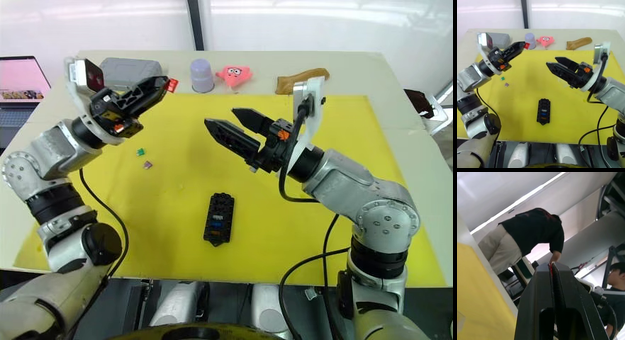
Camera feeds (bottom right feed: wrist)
Question: Tell me the distance from the viewpoint to the spot at pixel (562, 283).
a) 3.5 centimeters
b) 1.7 centimeters
c) 7.1 centimeters
Answer: c) 7.1 centimeters

Question: How far does the spot at pixel (491, 238) lie from the point of view of this shot?
a) 105.2 centimeters
b) 366.3 centimeters
c) 683.5 centimeters
d) 196.3 centimeters
Answer: a) 105.2 centimeters

Question: As seen in the photo, which lies farther from the camera: the spot at pixel (468, 236) or the spot at pixel (481, 266)?
a) the spot at pixel (481, 266)
b) the spot at pixel (468, 236)
Answer: b) the spot at pixel (468, 236)

Question: Could you estimate how much farther the spot at pixel (469, 179) is from the camera than the spot at pixel (579, 285)?
a) 90.6 centimeters
b) 54.0 centimeters
c) 32.2 centimeters
d) 19.2 centimeters
Answer: a) 90.6 centimeters

Question: Using depth, how far is the spot at pixel (579, 285) from the spot at pixel (481, 266)?
a) 417.6 centimeters
b) 222.5 centimeters
c) 63.2 centimeters
d) 118.6 centimeters
Answer: c) 63.2 centimeters

Question: The spot at pixel (550, 283) — depth?
a) 13.7 centimeters
b) 7.1 centimeters
Answer: b) 7.1 centimeters

